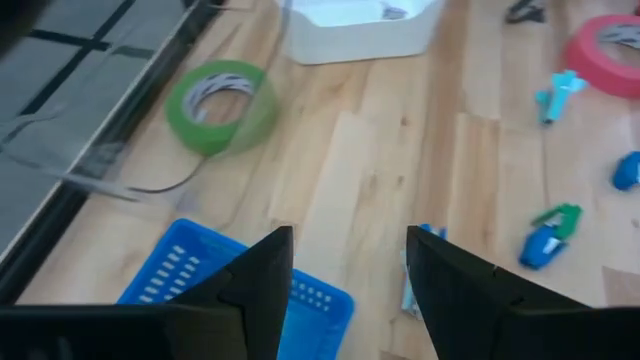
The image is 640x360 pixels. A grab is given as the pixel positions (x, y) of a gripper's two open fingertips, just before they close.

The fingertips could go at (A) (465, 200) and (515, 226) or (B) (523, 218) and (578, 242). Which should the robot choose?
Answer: B

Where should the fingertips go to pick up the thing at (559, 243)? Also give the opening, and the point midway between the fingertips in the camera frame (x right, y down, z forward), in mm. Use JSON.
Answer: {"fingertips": [[521, 221], [573, 253]], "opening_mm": 48, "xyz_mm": [201, 48, 287]}

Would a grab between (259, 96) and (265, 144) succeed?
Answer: No

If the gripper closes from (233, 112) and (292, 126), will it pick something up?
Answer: Yes

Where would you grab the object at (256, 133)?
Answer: [[165, 133], [208, 117]]

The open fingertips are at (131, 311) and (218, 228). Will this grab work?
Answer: Yes

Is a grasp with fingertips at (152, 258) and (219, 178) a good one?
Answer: No

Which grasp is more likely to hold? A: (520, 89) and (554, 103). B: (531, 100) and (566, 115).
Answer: B

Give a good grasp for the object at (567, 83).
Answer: [[528, 93], [572, 114]]

